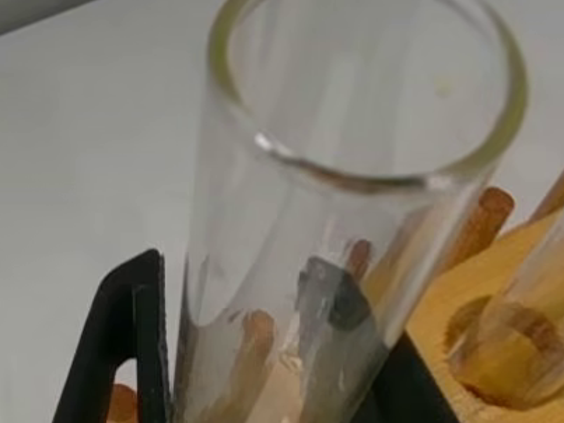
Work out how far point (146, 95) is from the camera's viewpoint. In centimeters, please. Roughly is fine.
Roughly 30 centimeters.
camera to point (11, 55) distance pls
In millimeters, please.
Roughly 308 millimeters.
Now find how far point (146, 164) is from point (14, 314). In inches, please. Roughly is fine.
Roughly 3 inches.
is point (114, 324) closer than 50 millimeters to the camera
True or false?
False.
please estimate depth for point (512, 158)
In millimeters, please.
Roughly 307 millimeters.
